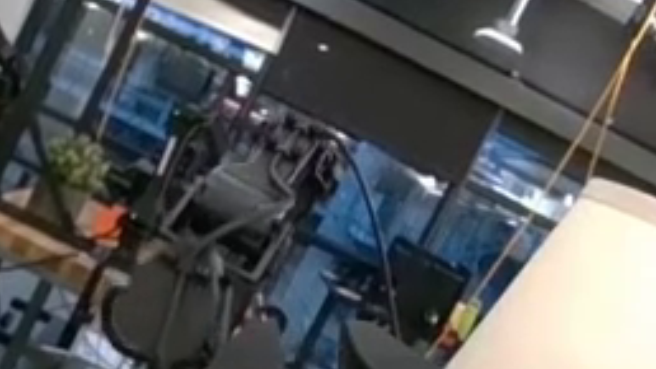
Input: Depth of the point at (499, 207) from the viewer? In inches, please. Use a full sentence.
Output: Relative to the camera, the point at (499, 207) sits at a depth of 174.2 inches.
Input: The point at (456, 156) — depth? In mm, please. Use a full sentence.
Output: The estimated depth of the point at (456, 156) from the camera is 4391 millimetres.
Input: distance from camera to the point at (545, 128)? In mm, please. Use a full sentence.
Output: The camera sees the point at (545, 128) at a depth of 4436 millimetres.
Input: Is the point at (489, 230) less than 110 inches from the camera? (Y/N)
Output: N.
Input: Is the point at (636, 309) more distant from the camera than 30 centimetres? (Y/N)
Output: Y.
